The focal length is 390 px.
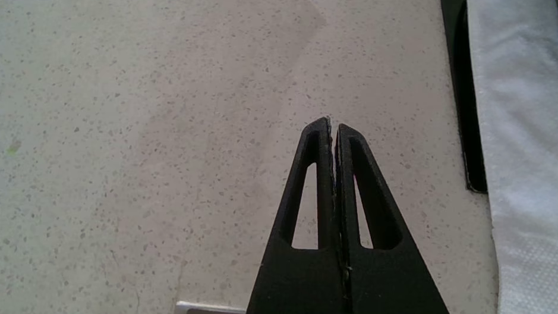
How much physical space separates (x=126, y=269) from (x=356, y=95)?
9.08 inches

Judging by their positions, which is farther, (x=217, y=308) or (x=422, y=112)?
(x=422, y=112)

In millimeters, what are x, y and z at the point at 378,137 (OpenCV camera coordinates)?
(83, -16, 319)

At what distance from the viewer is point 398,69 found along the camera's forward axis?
355 mm

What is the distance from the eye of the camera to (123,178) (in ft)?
0.997

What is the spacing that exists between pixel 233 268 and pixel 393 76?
0.219m

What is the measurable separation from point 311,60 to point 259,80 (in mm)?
54

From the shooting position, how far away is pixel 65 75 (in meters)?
0.349

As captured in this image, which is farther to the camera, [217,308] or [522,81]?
[522,81]

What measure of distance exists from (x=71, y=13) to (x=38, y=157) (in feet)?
0.525

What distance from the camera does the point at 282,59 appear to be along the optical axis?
0.359 meters

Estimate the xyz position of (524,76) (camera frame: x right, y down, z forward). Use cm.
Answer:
(22.0, -7.2, 33.5)

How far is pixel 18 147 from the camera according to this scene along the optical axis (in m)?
0.318

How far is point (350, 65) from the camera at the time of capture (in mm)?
357

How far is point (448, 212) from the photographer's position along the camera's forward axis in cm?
29.0

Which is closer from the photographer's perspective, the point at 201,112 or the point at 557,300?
the point at 557,300

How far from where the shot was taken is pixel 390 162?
1.012 ft

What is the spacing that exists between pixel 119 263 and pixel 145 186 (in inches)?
2.32

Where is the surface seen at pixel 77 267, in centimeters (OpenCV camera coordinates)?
(-14.1, 7.7, 27.5)

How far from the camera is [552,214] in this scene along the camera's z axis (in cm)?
28.1

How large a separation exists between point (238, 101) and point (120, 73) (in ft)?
0.369
